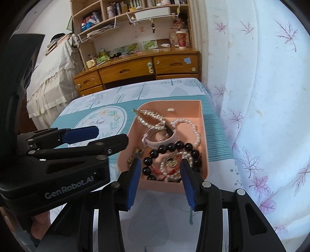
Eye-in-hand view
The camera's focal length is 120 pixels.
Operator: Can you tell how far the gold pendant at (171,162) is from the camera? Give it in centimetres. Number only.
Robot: 19.5
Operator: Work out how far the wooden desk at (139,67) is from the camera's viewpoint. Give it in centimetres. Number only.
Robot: 83.4
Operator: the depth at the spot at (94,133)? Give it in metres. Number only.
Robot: 0.162
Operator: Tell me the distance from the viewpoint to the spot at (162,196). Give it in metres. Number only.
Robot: 0.174
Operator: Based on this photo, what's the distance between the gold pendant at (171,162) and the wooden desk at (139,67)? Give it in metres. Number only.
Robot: 0.867
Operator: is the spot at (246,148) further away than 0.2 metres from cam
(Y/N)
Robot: Y
